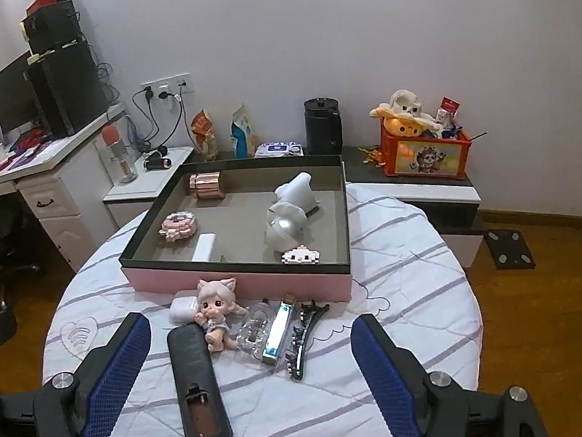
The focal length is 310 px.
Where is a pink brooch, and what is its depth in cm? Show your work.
Position in the image: (179, 226)
Opposite edges: (158, 231), (195, 222)
Size in pixels = √((195 − 158)² + (231 − 222)²) = 38 px
True size ≈ 5.8 cm
Depth = focal length × true size / size in pixels = 310 × 5.8 / 38 = 47.3 cm
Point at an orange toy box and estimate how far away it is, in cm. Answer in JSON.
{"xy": [425, 150], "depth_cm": 91.9}
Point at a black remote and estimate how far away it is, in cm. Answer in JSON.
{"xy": [200, 388], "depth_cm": 26.8}
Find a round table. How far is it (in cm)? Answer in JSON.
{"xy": [342, 428], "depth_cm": 22.7}
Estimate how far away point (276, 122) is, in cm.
123.1
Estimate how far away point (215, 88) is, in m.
1.181
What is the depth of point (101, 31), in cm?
104.6
